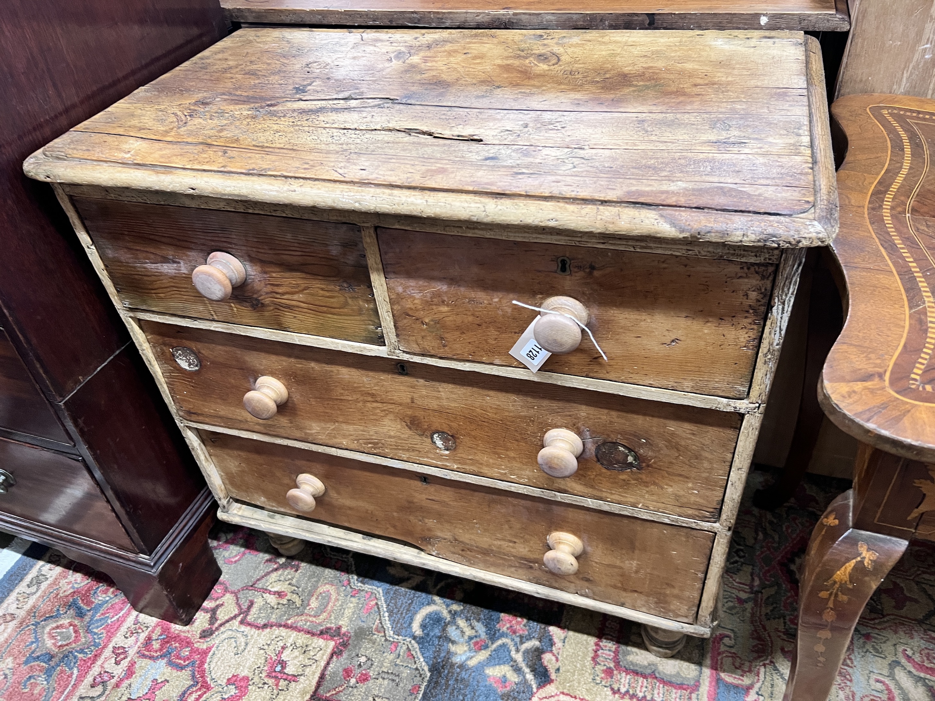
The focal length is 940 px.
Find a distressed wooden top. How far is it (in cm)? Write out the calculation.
Position in the image: (485, 129)
Edges: (31, 157), (822, 134)
Apparent span = sqrt((822 - 31)^2 + (157 - 134)^2) = 791 px
Physical span: about 95.7 cm
Distance from the camera = focal length * physical span / apparent span = 940 * 95.7 / 791 = 113.7 cm
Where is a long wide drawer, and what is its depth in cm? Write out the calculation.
Position in the image: (456, 419)
Edges: (162, 364), (727, 466)
Apparent span = sqrt((727 - 162)^2 + (466 - 364)^2) = 574 px
Physical span: about 76.9 cm
Distance from the camera = focal length * physical span / apparent span = 940 * 76.9 / 574 = 125.9 cm
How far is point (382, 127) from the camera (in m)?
1.152
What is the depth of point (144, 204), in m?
1.168
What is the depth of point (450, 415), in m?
1.254
